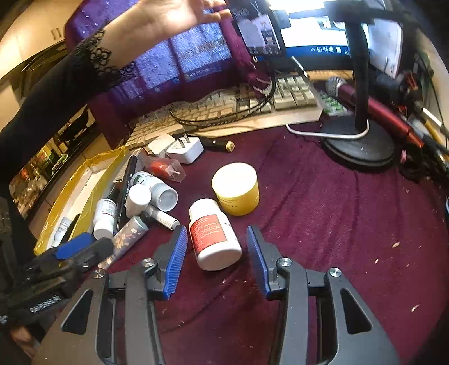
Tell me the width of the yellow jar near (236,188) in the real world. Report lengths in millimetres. Around 36 mm
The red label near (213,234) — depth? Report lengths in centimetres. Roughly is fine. Around 12 cm
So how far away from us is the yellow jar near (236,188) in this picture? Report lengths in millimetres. Around 140 mm
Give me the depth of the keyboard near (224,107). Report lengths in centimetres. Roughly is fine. Around 29 cm
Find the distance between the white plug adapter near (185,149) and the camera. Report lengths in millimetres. Around 239 mm
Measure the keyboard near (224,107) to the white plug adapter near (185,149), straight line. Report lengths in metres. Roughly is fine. Around 0.12 m
